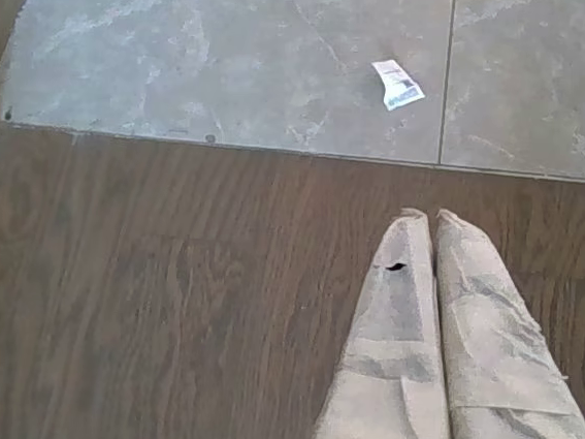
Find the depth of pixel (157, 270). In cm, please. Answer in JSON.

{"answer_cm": 80.4}

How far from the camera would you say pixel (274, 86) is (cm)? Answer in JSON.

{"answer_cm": 92.6}

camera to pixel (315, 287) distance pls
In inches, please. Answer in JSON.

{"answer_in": 30.5}

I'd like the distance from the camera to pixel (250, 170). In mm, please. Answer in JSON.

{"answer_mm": 864}

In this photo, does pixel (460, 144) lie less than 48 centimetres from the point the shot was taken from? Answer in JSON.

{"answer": false}

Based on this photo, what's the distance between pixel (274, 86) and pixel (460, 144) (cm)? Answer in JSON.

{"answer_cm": 26.2}

